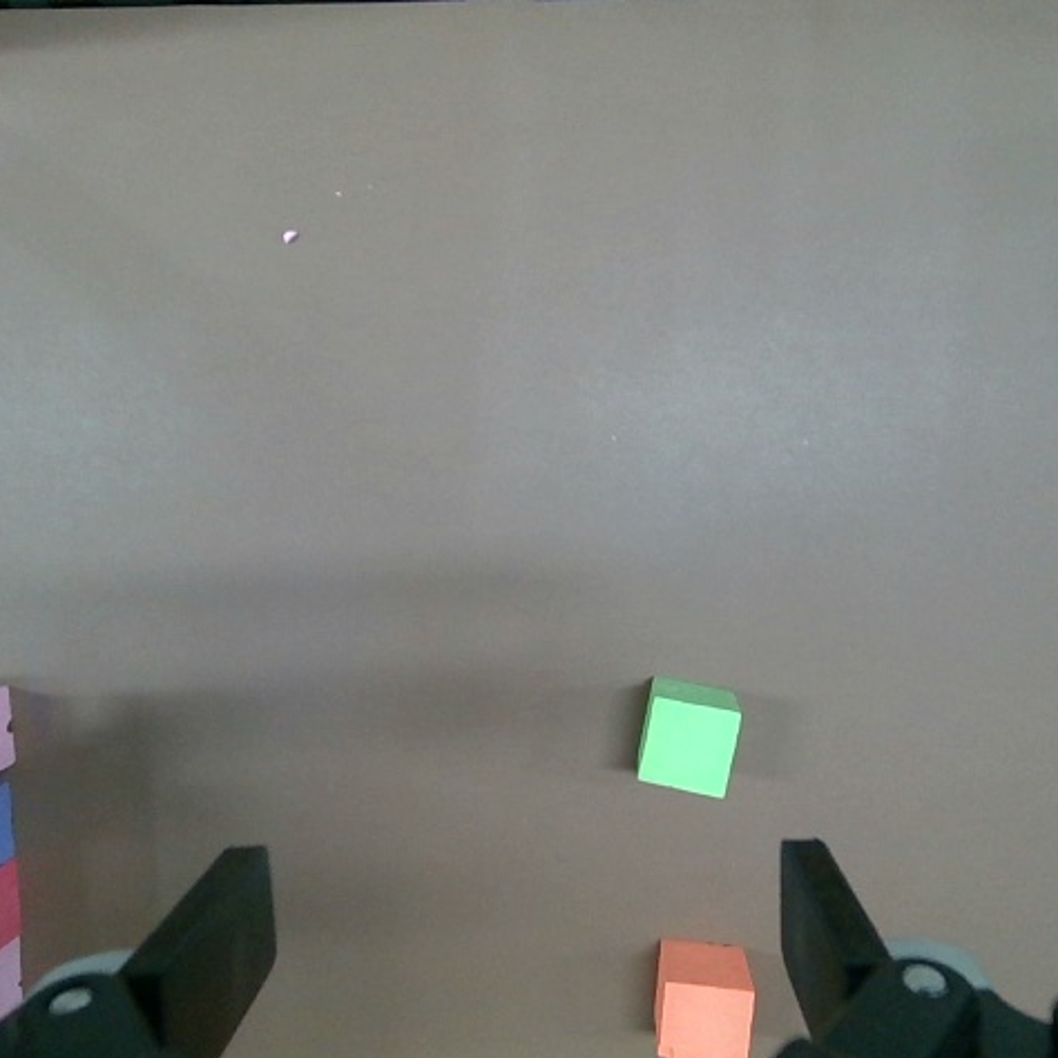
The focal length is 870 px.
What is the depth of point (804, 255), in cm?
60.5
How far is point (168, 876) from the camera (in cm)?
65.2
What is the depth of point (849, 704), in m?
0.630
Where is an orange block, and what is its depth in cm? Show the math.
Position in the image: (706, 987)
Edge pixels: (658, 1002), (754, 1009)
Size in the image = √((754 - 658)² + (1009 - 1002)²) = 96 px
Real size ≈ 6.6 cm
Depth = focal length · real size / size in the image = 870 · 6.6 / 96 = 59.8 cm
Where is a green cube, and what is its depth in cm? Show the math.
Position in the image: (693, 719)
Edge pixels: (679, 789), (699, 686)
Size in the image = √((699 - 679)² + (789 - 686)²) = 105 px
Real size ≈ 7.1 cm
Depth = focal length · real size / size in the image = 870 · 7.1 / 105 = 58.8 cm
